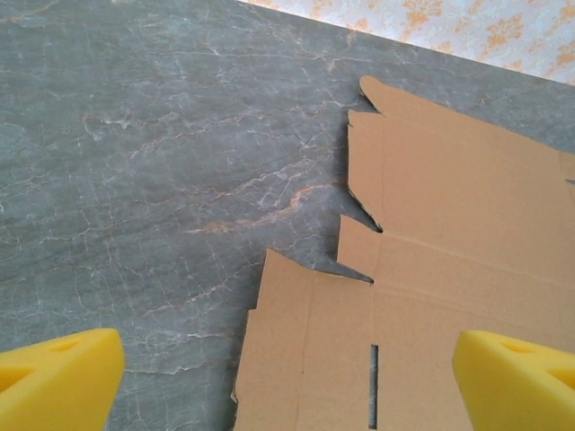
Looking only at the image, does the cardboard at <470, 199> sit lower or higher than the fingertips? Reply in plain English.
The cardboard at <470, 199> is higher in the image.
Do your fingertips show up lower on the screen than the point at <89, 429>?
No.
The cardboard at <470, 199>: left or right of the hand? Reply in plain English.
Right.
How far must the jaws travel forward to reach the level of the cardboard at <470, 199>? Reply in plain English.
That'd be 29 cm.
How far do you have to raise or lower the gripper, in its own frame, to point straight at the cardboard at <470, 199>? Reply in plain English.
The gripper should go 8 cm down.
